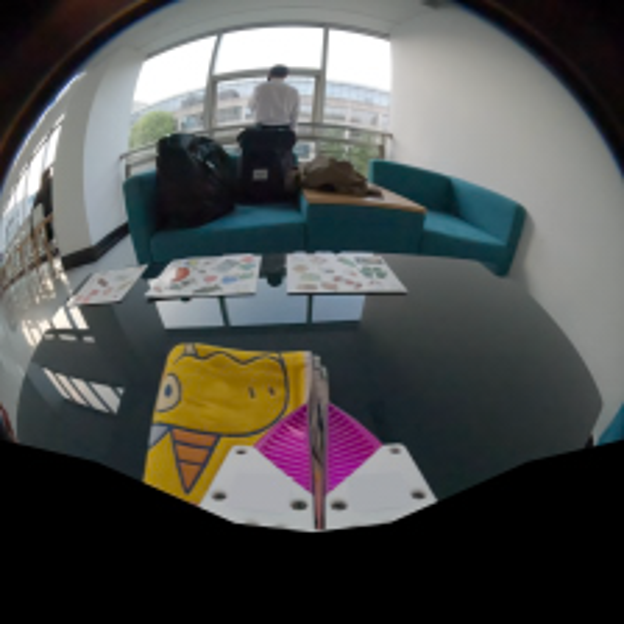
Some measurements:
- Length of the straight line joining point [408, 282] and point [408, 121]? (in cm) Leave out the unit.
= 232.3
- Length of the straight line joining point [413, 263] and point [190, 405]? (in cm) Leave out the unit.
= 50.7
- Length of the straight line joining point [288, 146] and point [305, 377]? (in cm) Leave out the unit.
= 119.8
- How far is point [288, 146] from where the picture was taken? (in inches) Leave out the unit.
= 39.9
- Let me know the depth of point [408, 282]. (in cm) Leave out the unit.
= 43.8
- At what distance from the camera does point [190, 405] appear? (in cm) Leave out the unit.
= 17.4
